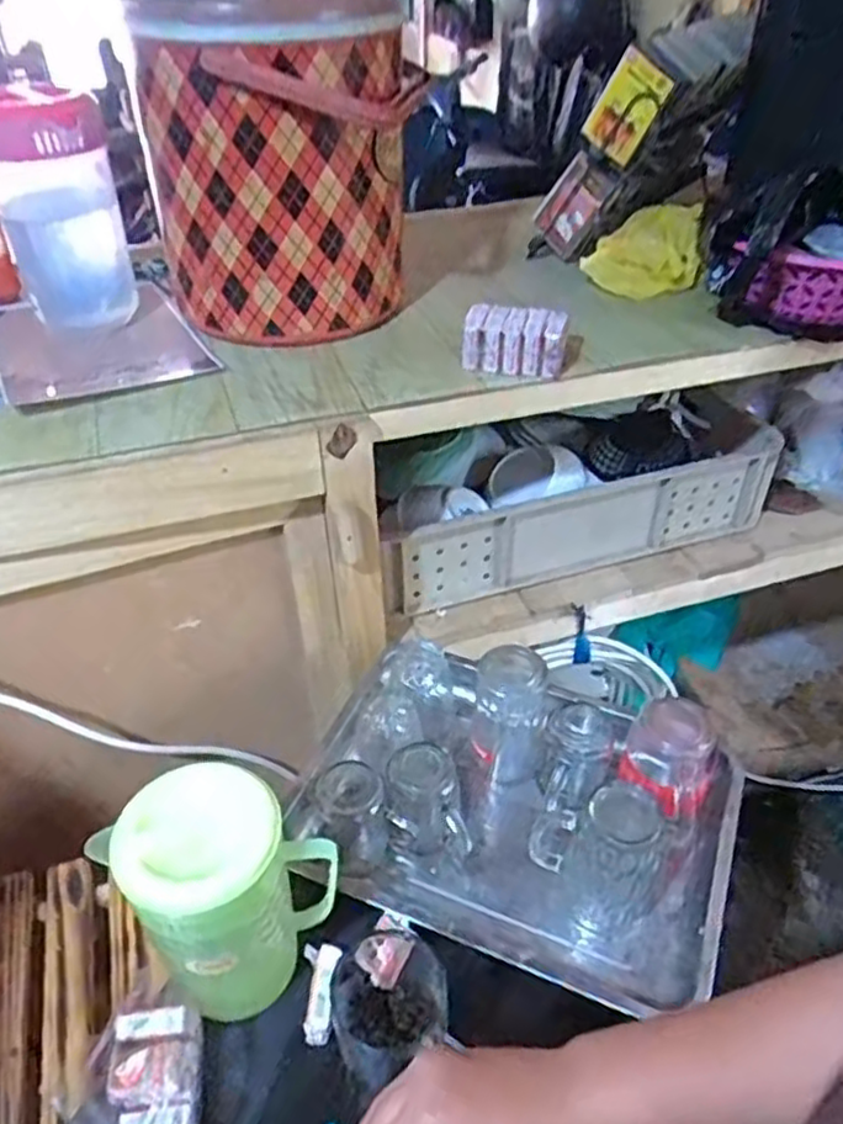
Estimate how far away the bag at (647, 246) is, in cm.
98.5
